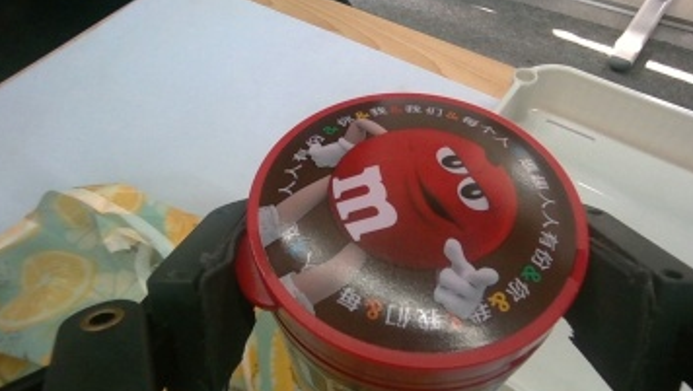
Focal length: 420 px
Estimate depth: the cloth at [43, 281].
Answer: about 229 mm
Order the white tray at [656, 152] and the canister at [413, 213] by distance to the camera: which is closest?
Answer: the canister
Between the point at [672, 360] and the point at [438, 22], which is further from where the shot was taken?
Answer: the point at [438, 22]
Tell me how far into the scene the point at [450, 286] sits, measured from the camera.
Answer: about 67 mm
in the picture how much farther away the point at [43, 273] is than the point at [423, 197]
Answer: about 157 mm
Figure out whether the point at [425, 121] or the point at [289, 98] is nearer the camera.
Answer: the point at [425, 121]
